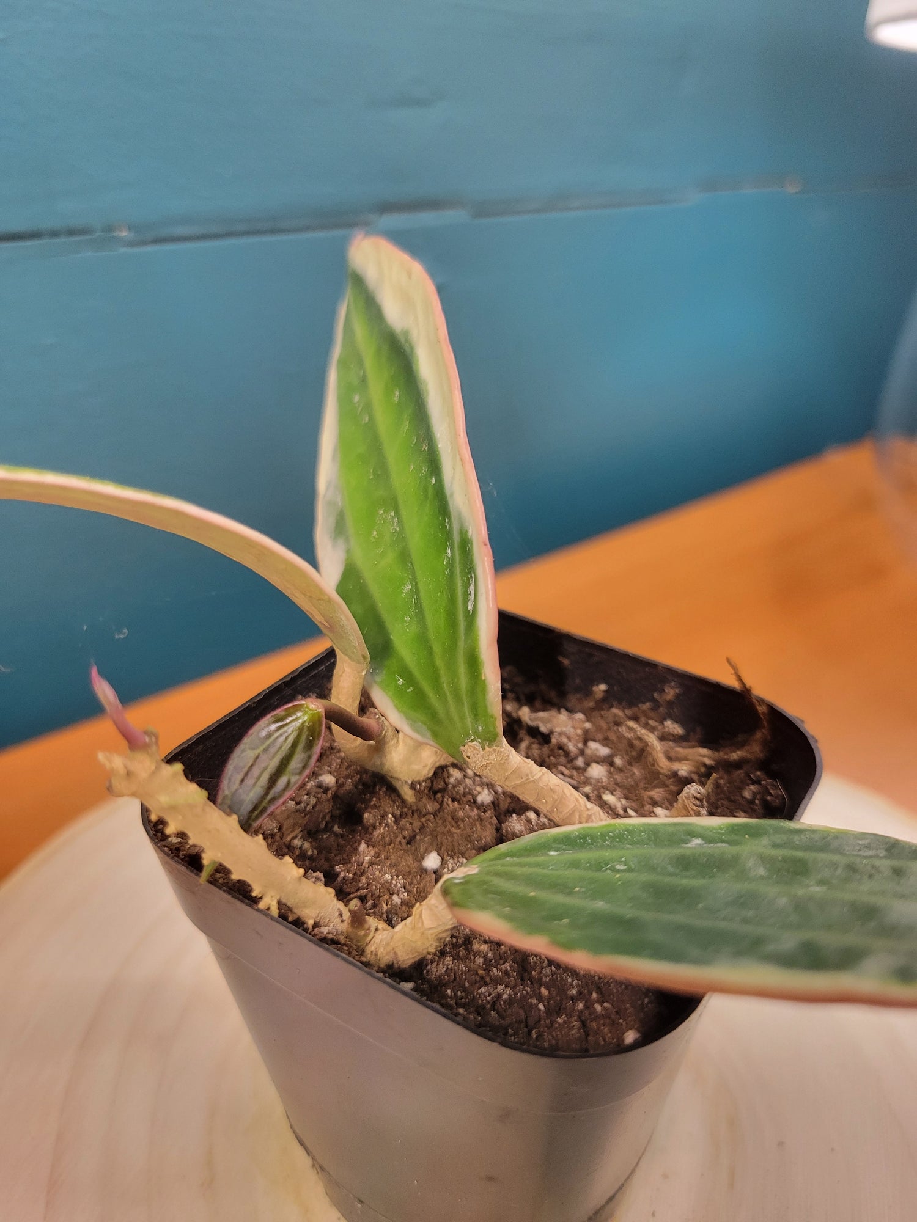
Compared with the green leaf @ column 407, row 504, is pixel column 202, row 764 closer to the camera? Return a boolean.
False

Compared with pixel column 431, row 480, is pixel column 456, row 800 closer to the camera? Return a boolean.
False

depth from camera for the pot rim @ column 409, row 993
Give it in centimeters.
14.2 cm.

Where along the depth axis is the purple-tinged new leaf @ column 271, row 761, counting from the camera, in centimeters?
14.1 cm.

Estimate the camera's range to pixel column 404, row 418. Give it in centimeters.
15.4 cm.

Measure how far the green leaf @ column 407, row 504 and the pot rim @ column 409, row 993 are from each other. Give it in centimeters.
7.3 cm.

